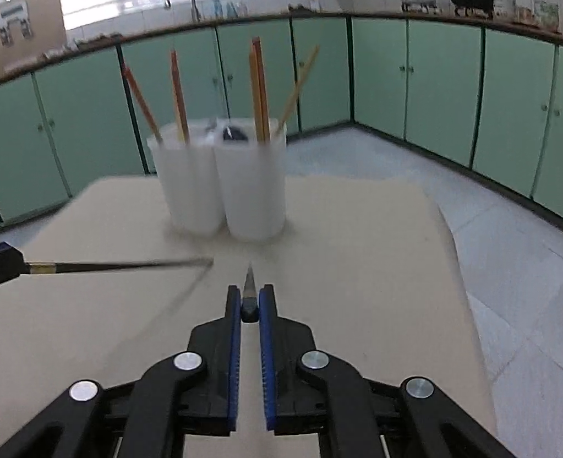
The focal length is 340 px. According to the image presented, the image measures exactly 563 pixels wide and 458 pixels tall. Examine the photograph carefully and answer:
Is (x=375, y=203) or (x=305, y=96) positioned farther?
(x=305, y=96)

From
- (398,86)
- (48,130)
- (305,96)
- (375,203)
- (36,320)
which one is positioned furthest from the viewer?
(305,96)

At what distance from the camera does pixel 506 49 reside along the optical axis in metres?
1.02

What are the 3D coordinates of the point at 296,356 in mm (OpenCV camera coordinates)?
(5, 35, 89)

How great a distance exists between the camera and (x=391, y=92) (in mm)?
1731

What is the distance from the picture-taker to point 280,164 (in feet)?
1.12

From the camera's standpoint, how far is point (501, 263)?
1000 millimetres

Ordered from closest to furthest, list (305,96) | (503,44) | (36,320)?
(36,320)
(503,44)
(305,96)

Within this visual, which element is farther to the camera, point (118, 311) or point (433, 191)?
point (433, 191)

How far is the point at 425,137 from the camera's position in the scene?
1649 millimetres

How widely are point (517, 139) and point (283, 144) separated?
4.400ft

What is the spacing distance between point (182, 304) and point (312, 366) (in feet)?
0.82

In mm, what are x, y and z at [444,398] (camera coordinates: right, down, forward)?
(40, 41, 68)

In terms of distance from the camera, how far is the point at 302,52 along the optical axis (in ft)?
5.64

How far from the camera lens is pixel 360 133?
2056mm

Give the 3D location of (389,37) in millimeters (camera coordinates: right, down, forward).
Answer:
(612, -1021, 1565)

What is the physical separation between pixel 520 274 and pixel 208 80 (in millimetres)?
1586

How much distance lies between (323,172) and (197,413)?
1609mm

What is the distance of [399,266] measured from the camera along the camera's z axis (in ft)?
1.10

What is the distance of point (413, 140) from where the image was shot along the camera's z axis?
5.682 ft

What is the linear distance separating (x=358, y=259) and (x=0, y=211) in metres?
1.76

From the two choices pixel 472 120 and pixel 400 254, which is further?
pixel 472 120

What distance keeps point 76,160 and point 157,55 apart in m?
0.64
